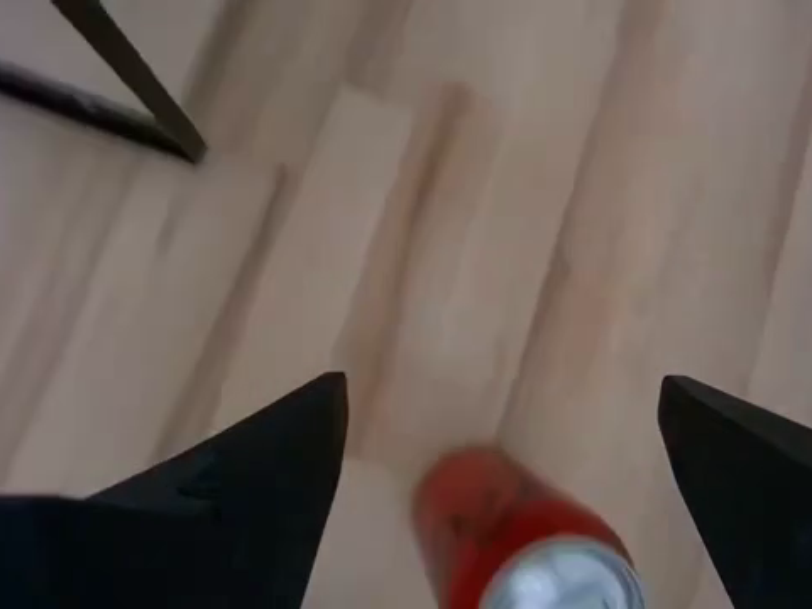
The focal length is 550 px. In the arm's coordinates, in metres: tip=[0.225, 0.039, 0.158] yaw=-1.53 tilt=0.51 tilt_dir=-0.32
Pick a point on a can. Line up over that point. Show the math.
Can: at (520, 548)
Going straight down, the gripper lands at: (424, 390)
Offset right in the picture ~ 0.016 m
Offset up in the picture ~ -0.045 m
Picture right, in the arm's axes = (cos(yaw), sin(yaw)) = (cos(-1.53), sin(-1.53)) = (0.041, -0.999)
Picture up, in the arm's axes = (-sin(yaw), cos(yaw)) = (0.999, 0.041)
Move = offset right * picture right + offset up * picture up = 0.016 * (0.041, -0.999) + (-0.045) * (0.999, 0.041) = (-0.044, -0.018) m
Goal = tip + move = (0.225, 0.039) + (-0.044, -0.018) = (0.181, 0.021) m
Distance to move = sqrt((-0.044)**2 + (-0.018)**2) = 0.048 m
Lined up to begin with (within 0.02 m)? 0.048 >= 0.02, so no
